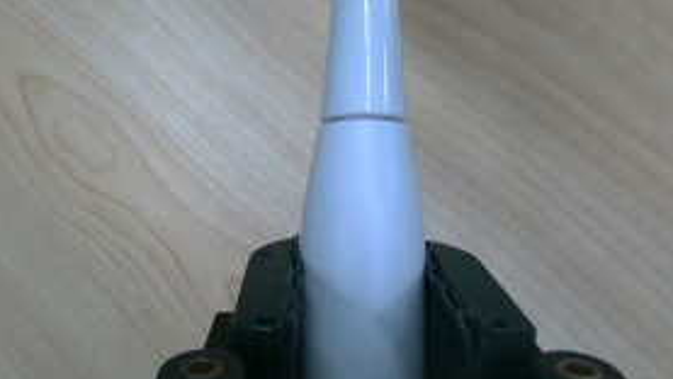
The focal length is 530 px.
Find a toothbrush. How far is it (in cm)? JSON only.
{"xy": [363, 251], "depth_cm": 8.9}
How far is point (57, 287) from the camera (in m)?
0.160
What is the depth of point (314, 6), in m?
0.177
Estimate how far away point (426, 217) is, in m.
0.163
